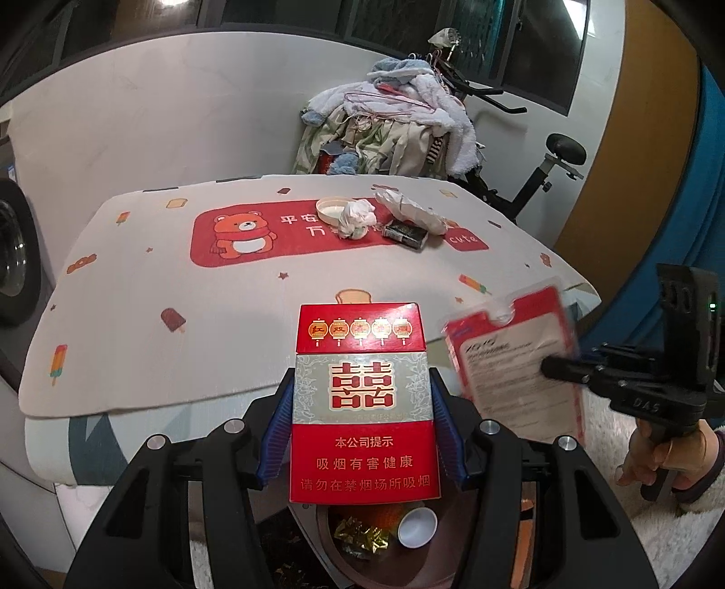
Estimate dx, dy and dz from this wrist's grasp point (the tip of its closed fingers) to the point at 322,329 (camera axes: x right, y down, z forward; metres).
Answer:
(-0.016, -0.022, -0.009)

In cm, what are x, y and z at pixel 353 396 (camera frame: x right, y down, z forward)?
(-0.3, 3.7, 10.4)

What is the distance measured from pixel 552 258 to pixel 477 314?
0.49 m

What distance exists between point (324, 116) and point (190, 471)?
129.7 cm

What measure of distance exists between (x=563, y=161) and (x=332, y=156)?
3.404 feet

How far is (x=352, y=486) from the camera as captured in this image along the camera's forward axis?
85 millimetres

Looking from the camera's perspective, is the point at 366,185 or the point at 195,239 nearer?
the point at 195,239

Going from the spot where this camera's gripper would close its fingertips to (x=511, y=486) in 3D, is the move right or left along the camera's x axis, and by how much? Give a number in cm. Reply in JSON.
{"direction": "right", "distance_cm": 3.8}

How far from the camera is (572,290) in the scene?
445 mm

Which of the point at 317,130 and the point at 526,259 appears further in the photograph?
the point at 317,130

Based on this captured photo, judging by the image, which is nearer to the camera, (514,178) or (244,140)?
(244,140)

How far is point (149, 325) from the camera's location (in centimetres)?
23.0

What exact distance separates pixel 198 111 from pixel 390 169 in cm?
82.0

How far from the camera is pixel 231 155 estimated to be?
1.01m

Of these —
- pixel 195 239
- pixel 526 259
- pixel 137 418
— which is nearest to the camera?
pixel 137 418

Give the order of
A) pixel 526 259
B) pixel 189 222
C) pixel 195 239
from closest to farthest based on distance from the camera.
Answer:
pixel 195 239 → pixel 189 222 → pixel 526 259

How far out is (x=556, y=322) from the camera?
0.17 m

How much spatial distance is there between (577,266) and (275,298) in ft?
3.15

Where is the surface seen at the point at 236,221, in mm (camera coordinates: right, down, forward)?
(-197, -126, 401)

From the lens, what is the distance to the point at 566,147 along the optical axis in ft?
2.61

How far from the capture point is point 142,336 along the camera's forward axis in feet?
0.72

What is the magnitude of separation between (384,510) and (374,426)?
42.3 centimetres

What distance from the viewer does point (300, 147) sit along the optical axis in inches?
46.33

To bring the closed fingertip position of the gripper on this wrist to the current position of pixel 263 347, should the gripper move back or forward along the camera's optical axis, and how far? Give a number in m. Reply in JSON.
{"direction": "forward", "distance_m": 0.116}

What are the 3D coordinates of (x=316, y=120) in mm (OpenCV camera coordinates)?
(-192, -796, 1038)

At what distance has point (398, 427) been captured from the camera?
97 millimetres

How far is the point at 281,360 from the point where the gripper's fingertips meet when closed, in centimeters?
13.3
